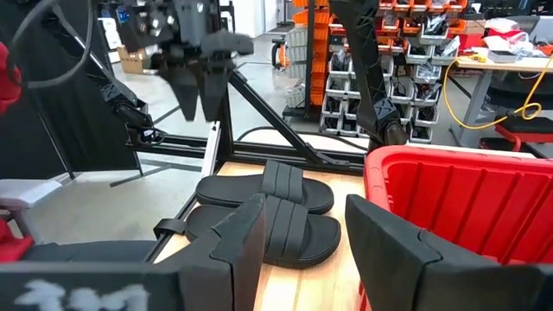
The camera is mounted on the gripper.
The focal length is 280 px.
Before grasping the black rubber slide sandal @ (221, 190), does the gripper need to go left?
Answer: yep
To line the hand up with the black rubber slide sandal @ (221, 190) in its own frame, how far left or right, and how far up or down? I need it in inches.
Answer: 4.7 inches to the left, then 7.6 inches down
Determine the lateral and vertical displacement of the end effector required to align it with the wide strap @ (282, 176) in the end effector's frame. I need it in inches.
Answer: 0.1 inches to the left, then 6.4 inches down
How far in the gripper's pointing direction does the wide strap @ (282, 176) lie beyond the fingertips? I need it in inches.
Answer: 15.0 inches
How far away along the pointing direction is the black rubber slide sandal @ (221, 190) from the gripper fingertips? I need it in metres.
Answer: 0.381 metres
